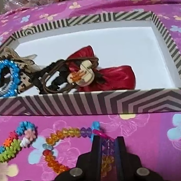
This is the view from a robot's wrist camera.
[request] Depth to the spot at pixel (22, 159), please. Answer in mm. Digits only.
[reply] 147
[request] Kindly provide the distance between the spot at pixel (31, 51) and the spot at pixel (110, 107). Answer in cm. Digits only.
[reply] 23.5
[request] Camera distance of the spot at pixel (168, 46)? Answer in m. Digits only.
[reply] 0.198
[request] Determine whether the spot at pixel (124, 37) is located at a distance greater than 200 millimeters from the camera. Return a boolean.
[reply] True
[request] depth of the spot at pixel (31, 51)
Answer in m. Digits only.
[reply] 0.314
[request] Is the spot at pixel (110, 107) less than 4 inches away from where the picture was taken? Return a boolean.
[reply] False
